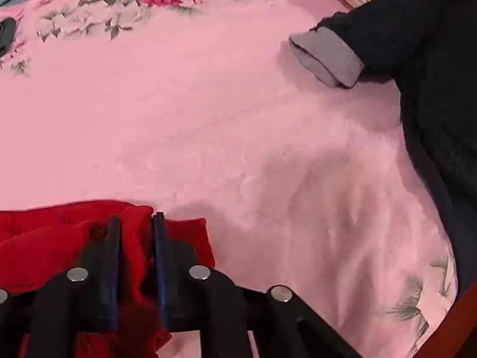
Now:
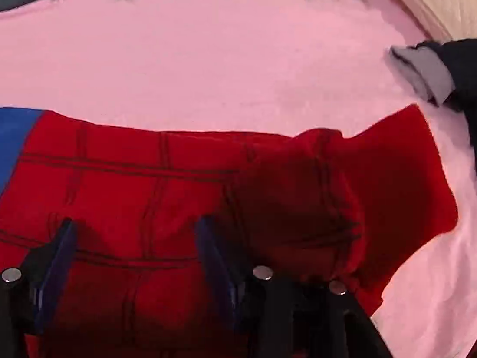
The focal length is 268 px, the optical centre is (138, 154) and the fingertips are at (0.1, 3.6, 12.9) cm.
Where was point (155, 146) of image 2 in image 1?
[21, 225]
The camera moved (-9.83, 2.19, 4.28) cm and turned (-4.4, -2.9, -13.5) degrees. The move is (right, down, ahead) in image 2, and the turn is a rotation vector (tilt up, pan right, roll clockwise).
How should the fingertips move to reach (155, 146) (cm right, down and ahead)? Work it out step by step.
In image 1: (21, 225)
Lens distortion: too large to triangulate
Depth ≈ 14.7 cm
Right of the camera = (x − centre x) × depth / focal length = (155 − 138) × 14.7 / 268 = 0.9 cm
Down from the camera = (y − centre y) × depth / focal length = (146 − 154) × 14.7 / 268 = -0.4 cm
Offset = (right, down, depth) − fingertips = (0.9, -0.4, 14.7) − (0.1, 3.6, 12.9) = (0.8, -4.0, 1.8) cm
Between the fingers? no
